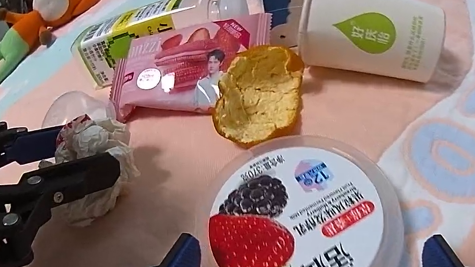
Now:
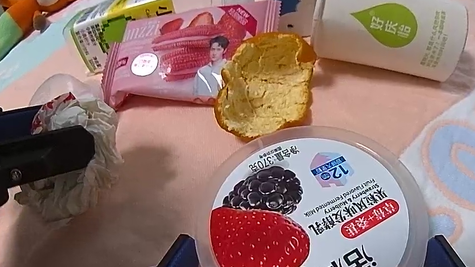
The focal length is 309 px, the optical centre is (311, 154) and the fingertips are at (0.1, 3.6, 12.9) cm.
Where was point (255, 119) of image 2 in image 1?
[250, 126]
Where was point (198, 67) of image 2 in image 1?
[197, 79]
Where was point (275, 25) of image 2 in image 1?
[267, 37]
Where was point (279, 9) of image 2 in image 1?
[270, 21]
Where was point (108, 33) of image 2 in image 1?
[113, 49]
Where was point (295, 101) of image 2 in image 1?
[286, 107]
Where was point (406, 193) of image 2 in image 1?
[381, 194]
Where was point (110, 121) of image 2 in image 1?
[125, 139]
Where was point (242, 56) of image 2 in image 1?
[237, 68]
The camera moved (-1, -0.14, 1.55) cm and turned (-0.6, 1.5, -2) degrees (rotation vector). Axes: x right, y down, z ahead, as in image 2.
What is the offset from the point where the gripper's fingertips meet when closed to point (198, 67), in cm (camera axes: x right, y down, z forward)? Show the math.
Same point in image 1: (197, 79)
Lens distortion: too large to triangulate
Estimated depth ≈ 17.0 cm
Right of the camera ≈ -6.8 cm
Down from the camera ≈ -5.2 cm
From the fingertips = (right, down, depth) − fingertips = (-6.8, -5.2, 17.0) − (0.1, 3.6, 12.9) = (-6.9, -8.8, 4.1) cm
Between the fingers? no
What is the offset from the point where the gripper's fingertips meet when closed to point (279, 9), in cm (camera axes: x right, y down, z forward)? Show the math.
Same point in image 1: (270, 21)
Lens distortion: large, but it has little effect on this depth
With the camera's turn undone = (270, 21) rotated by (0.6, -1.5, 2) degrees = (266, 15)
Shift in x = 266 − 279 = -13 px
Pixels from centre = 266 − 311 = -45 px
Depth = (focal length × move right − pixels from centre × move ahead) / shift = (309 × (-1) − (-45) × 1.55) / (-13) = (-309 − (-69.75)) / (-13) = -239.25 / (-13) = 18.4 cm
Right of the camera ≈ -2.1 cm
Down from the camera ≈ -9.4 cm
From the fingertips = (right, down, depth) − fingertips = (-2.1, -9.4, 18.4) − (0.1, 3.6, 12.9) = (-2.2, -13.0, 5.5) cm
Between the fingers? no
